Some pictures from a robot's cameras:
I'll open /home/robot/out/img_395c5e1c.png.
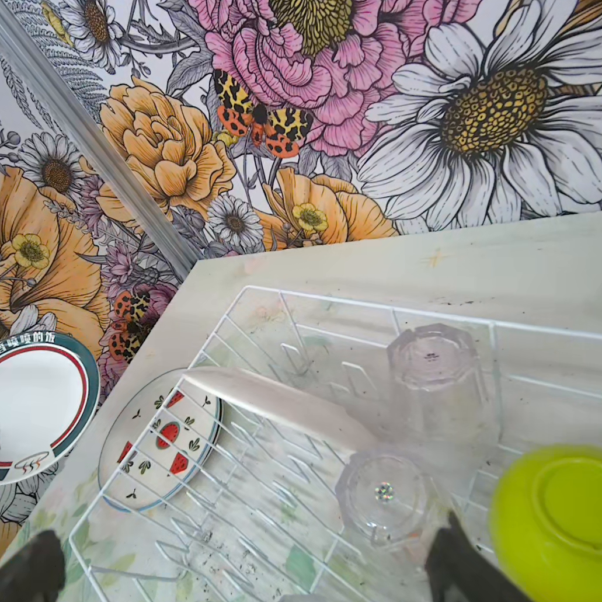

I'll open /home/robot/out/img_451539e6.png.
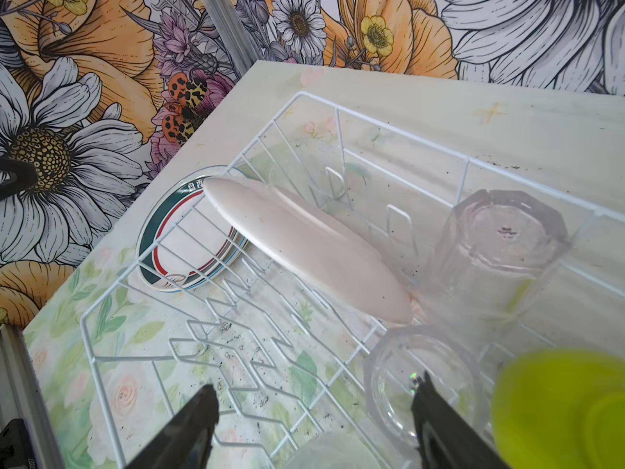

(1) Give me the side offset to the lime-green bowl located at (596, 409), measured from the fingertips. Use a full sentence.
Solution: For the fingers to line up with the lime-green bowl located at (596, 409), the hand should shift 15.7 centimetres right.
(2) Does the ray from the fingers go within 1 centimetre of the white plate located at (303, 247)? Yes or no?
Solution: no
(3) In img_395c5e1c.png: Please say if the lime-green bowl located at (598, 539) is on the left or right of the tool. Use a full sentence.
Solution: The side of the gripper that the lime-green bowl located at (598, 539) is on is the right.
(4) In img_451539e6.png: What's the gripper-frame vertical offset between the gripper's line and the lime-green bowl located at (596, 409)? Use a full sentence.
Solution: From the hand camera's perspective, the lime-green bowl located at (596, 409) is offset from the gripper centerline by 5.1 centimetres down.
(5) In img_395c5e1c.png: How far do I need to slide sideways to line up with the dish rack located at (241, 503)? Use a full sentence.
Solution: With respect to the gripper tips, the lateral displacement of the dish rack located at (241, 503) is 0.1 centimetres right.
